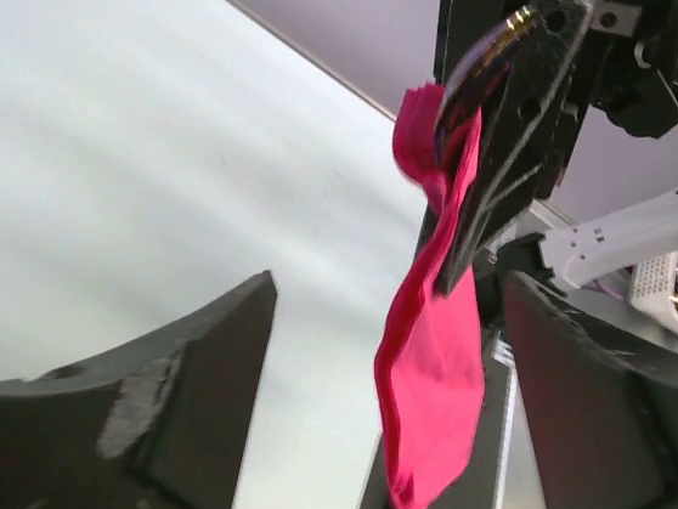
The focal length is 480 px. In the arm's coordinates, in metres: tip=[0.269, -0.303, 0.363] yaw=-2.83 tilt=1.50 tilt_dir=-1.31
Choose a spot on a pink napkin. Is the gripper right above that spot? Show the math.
Pink napkin: at (428, 360)
Going straight down, the gripper lands at: (181, 453)
Error right in the image: about 0.057 m
Error up in the image: about 0.004 m
Image right, in the arm's axes = (cos(yaw), sin(yaw)) = (cos(-2.83), sin(-2.83)) = (-0.952, -0.307)
Image up, in the arm's axes = (-sin(yaw), cos(yaw)) = (0.307, -0.952)
Move = error right * image right + error up * image up = 0.057 * (-0.952, -0.307) + 0.004 * (0.307, -0.952) = (-0.053, -0.021) m
New position = tip + move = (0.269, -0.303) + (-0.053, -0.021) = (0.216, -0.324) m
Distance to move = sqrt((-0.053)^2 + (-0.021)^2) = 0.057 m
Lined up (within 0.02 m)? 0.057 >= 0.02, so no
